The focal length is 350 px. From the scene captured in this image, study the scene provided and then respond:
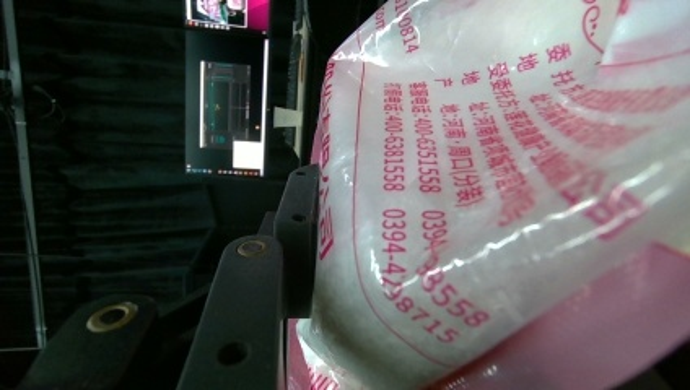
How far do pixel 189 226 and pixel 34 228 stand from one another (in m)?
0.953

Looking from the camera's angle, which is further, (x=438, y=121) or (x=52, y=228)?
(x=52, y=228)

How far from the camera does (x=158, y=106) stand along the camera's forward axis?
6.999 feet

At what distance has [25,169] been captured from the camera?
213.1 centimetres

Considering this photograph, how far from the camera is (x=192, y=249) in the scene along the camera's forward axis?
2.301 metres

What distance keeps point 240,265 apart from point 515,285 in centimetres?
5.6

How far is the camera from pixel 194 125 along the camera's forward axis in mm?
1930

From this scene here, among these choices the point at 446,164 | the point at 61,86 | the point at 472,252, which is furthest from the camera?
the point at 61,86

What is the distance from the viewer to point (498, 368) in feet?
0.242

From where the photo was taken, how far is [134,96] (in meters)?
2.112

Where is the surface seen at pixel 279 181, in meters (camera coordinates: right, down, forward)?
(-0.384, -0.079, 2.118)

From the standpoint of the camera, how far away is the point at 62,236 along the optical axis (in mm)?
2232

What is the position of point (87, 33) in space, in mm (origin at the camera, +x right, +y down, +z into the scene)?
(-1486, -937, 2025)

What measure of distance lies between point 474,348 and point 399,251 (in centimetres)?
2.6

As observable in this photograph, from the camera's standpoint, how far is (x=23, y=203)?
217.4 centimetres

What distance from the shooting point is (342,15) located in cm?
125.3

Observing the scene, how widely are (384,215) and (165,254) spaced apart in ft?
8.319

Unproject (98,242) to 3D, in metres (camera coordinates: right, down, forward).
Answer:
(-1.581, 0.315, 2.258)

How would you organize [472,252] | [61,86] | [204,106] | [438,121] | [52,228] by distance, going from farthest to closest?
[52,228] > [61,86] > [204,106] > [438,121] > [472,252]

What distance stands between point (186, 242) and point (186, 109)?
0.884m

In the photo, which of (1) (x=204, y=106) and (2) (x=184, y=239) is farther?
(2) (x=184, y=239)

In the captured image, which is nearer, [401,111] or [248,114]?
[401,111]

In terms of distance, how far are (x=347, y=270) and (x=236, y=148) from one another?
6.528 ft
